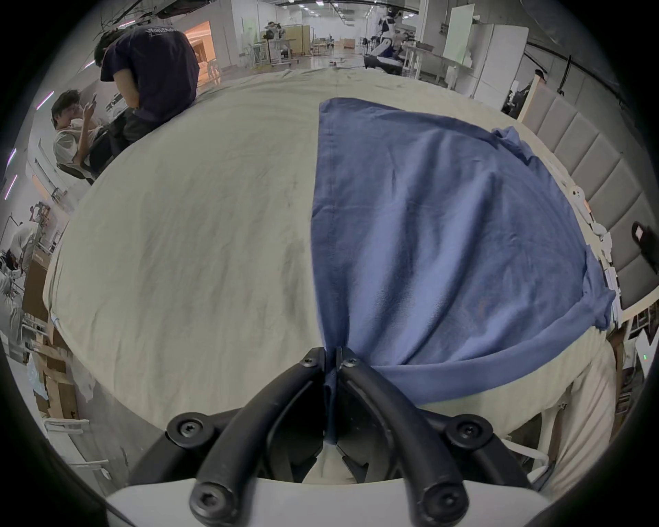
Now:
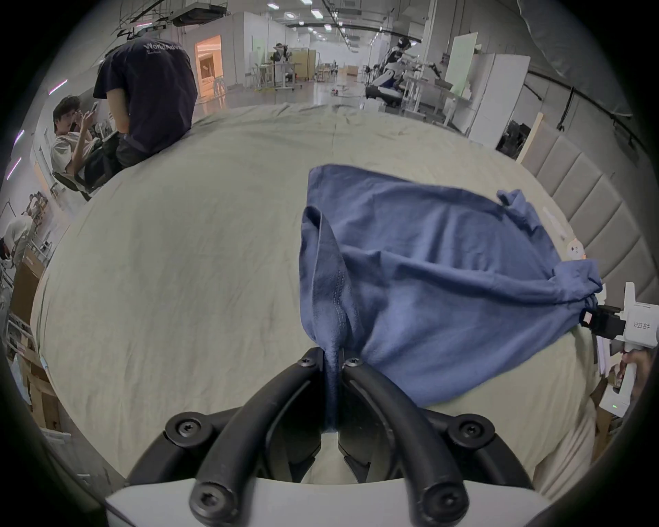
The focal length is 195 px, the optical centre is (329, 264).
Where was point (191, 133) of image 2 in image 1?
[198, 101]
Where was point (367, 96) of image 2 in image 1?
[366, 66]
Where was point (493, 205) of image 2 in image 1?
[487, 134]
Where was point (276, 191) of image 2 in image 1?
[291, 119]
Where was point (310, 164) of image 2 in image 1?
[318, 103]
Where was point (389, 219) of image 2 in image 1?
[390, 130]
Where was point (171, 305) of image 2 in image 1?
[199, 196]
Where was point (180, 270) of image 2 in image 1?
[208, 173]
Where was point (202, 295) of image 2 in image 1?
[230, 182]
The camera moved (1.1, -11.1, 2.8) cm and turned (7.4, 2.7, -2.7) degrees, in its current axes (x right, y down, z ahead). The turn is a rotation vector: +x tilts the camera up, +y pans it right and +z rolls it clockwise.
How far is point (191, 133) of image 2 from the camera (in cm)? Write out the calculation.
Match in image 1: (198, 101)
Lens distortion: too large to triangulate
Depth by eye ≈ 48.5 cm
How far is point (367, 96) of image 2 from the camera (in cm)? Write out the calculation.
Match in image 1: (366, 66)
Lens distortion: too large to triangulate
Depth by eye ≈ 272.3 cm
